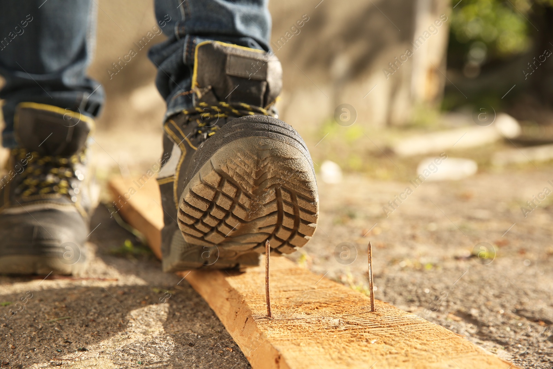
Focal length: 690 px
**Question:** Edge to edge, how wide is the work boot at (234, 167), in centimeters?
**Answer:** 11.9 cm

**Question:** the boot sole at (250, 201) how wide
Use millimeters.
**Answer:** 110 mm

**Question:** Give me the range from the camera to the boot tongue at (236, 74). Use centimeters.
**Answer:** 58.8 cm

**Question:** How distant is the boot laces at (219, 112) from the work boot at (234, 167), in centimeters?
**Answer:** 9.8 cm

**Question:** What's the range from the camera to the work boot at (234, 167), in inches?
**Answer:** 20.1 in

